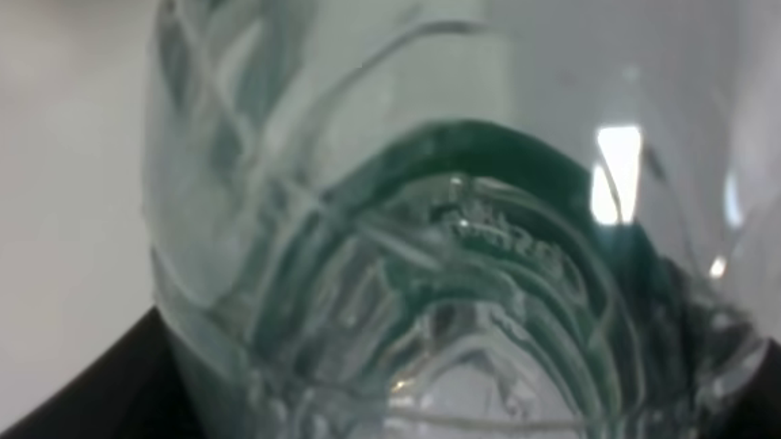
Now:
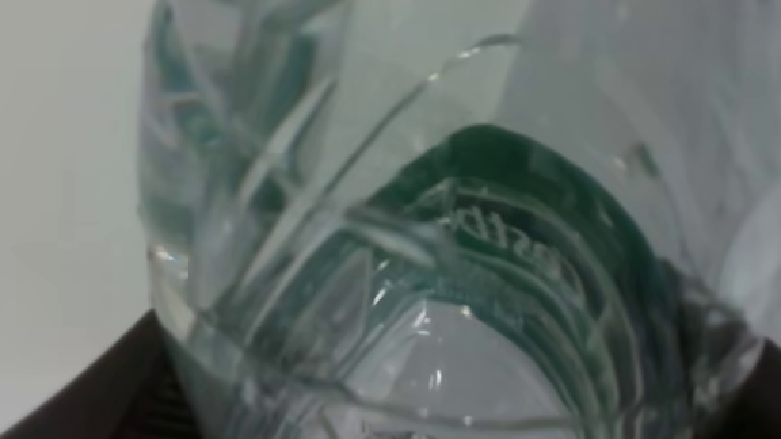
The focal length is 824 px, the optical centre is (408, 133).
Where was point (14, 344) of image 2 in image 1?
out of view
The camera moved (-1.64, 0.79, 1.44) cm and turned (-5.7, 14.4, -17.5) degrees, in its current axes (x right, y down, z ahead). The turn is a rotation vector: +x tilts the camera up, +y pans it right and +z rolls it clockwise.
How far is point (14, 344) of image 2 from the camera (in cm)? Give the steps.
Same point in image 1: out of view, so can't triangulate
Depth by eye ≈ 27.8 cm
